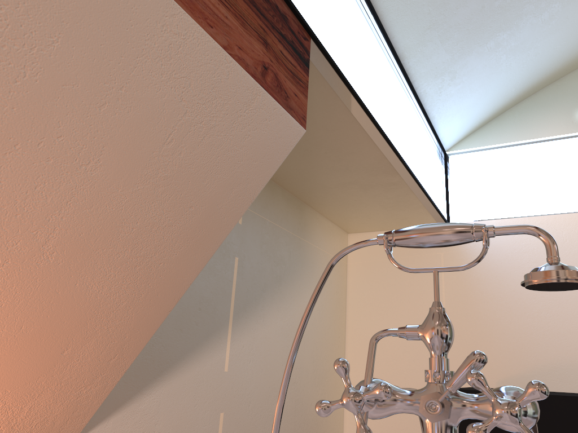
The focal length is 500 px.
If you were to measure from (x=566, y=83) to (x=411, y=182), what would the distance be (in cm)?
173

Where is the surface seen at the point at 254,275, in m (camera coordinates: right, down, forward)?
(-0.19, 0.21, 2.75)

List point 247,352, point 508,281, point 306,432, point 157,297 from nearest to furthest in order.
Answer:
1. point 157,297
2. point 247,352
3. point 306,432
4. point 508,281

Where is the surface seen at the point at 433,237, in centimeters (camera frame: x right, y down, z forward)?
(18, 0, 63)

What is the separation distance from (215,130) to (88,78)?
0.38 m

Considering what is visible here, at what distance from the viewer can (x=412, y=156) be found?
3.10 meters

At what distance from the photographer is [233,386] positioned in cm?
249

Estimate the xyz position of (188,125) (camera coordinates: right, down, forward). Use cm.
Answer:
(-25, -28, 125)

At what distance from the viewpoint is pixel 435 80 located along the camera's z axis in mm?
3142

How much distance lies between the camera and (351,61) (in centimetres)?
221

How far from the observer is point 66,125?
1.03m

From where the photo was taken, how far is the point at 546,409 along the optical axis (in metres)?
2.19

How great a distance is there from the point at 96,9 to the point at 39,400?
1075mm

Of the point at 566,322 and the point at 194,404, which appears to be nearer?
the point at 194,404

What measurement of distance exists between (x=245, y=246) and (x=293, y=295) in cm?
62

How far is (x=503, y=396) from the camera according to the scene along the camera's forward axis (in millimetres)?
520

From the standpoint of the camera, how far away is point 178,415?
2128 millimetres

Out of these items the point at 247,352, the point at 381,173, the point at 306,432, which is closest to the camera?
the point at 247,352

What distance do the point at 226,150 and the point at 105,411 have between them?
1067 millimetres

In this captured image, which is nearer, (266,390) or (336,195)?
(266,390)

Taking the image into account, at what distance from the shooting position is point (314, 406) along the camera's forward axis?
10.8ft

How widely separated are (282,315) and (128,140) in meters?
1.99

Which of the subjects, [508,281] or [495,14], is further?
[508,281]
